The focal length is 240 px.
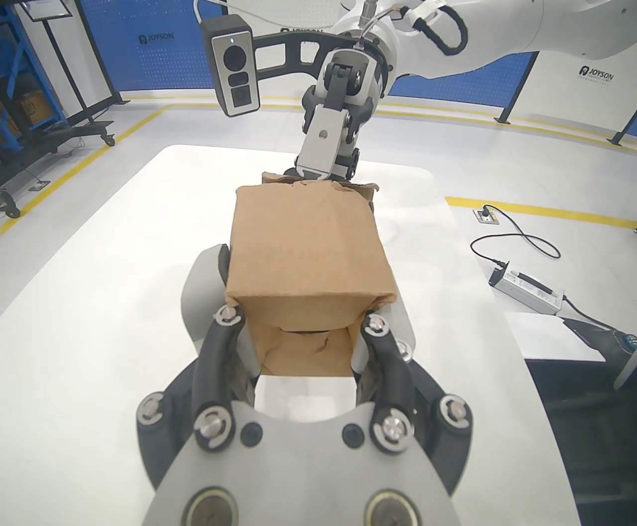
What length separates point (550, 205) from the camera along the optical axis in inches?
58.91

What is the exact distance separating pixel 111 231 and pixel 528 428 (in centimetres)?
55.5

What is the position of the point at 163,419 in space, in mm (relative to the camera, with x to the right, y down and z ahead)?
(-42, 45, 68)

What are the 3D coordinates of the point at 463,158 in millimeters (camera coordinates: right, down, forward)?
(1313, -897, 1901)

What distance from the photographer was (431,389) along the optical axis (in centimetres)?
7.6

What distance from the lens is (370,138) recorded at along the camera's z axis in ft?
7.028

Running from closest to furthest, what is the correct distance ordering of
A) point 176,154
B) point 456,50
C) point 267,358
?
point 267,358 → point 456,50 → point 176,154

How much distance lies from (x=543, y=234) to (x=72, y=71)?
4.233 m

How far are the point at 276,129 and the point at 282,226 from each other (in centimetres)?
243.5

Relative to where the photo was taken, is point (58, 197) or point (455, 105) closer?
point (58, 197)

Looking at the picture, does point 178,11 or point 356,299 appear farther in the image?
point 178,11

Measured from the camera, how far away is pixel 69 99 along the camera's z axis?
6.941 ft

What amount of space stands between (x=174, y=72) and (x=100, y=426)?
346.0 cm

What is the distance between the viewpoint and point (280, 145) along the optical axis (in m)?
1.963

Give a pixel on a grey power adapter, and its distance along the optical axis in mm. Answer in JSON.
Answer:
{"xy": [527, 289], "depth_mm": 961}

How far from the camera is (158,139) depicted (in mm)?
2009

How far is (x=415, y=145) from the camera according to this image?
204.8 cm

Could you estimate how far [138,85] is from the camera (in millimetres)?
2589
